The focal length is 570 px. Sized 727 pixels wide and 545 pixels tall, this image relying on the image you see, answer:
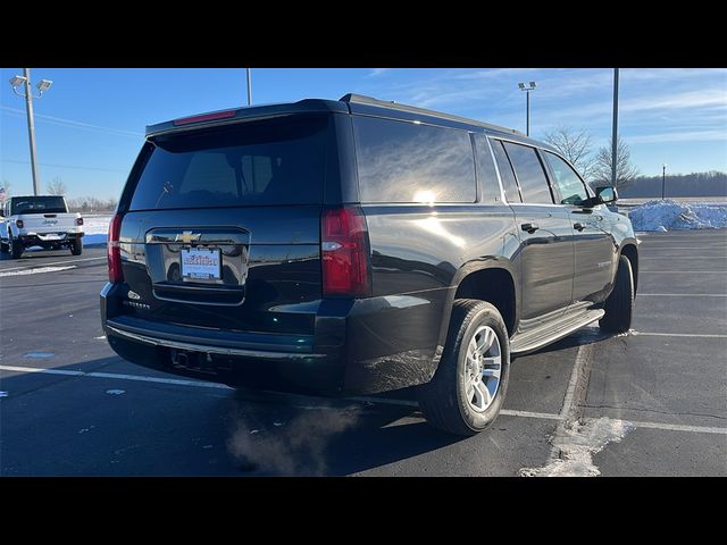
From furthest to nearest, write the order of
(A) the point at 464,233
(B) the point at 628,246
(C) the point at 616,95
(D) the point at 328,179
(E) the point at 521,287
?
(C) the point at 616,95, (B) the point at 628,246, (E) the point at 521,287, (A) the point at 464,233, (D) the point at 328,179

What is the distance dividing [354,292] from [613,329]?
453 cm

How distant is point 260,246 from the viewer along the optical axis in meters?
2.99

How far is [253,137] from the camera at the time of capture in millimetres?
3229

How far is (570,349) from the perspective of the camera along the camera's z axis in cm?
575

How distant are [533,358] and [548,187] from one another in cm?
164

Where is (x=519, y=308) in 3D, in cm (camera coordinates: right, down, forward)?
(114, 26, 416)

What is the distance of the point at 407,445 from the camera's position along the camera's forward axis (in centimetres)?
357

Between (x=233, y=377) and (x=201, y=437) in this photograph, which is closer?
(x=233, y=377)

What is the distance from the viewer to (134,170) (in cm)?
380

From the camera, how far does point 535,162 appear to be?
4902mm

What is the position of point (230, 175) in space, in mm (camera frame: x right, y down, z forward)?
(-772, -562, 3293)

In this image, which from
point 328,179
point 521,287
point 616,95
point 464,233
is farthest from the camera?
point 616,95

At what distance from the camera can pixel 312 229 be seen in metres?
2.87

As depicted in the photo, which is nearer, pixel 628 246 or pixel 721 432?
pixel 721 432

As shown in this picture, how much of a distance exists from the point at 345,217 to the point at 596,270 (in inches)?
138

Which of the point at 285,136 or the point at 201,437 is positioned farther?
the point at 201,437

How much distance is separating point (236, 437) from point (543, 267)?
2612 millimetres

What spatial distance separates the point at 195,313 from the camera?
3.25 metres

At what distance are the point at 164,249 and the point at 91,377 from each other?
8.01 ft

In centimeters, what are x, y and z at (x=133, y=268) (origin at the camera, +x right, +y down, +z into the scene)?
(-147, -3, 363)

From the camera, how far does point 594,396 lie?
14.3ft

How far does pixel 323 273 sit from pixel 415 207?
743mm
